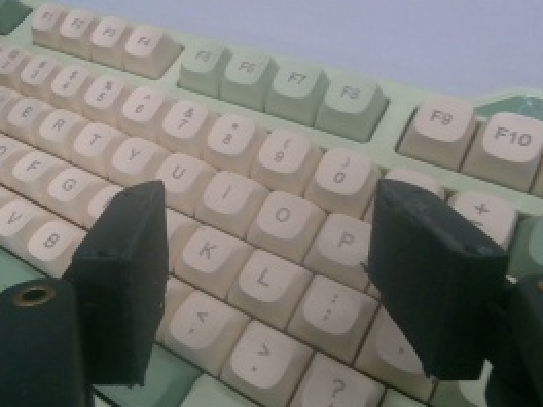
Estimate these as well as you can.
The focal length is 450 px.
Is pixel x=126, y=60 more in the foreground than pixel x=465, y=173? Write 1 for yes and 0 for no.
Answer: 0
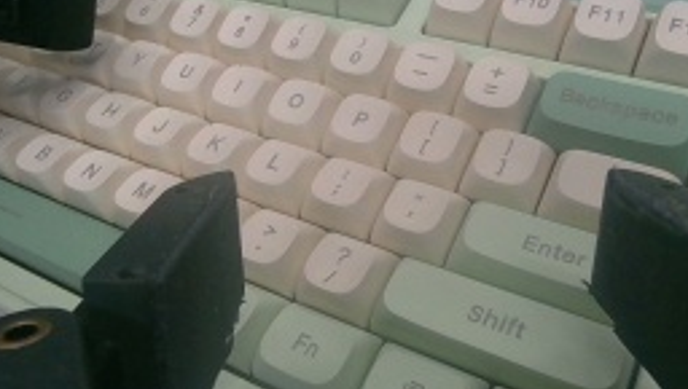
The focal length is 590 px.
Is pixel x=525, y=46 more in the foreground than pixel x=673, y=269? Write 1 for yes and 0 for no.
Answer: 0
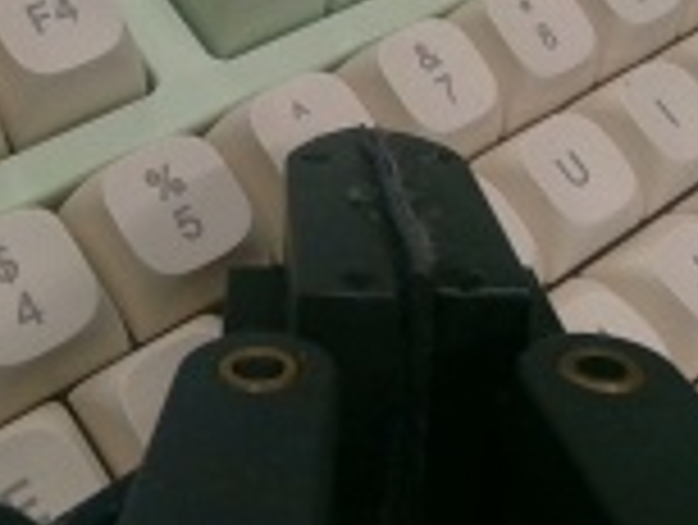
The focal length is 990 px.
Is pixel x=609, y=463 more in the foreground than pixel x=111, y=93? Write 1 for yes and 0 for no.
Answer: 1
